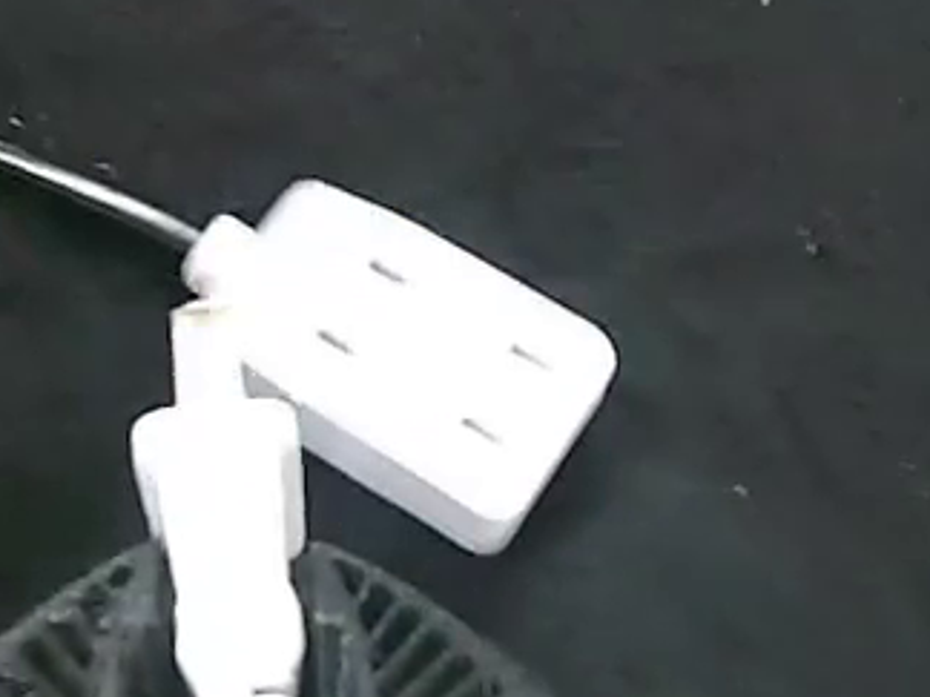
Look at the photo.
Looking at the image, the outlet block near column 420, row 359 is positioned relative to the plug in this vertical direction: up.
The side of the image the outlet block near column 420, row 359 must move toward to reach the plug is the left.
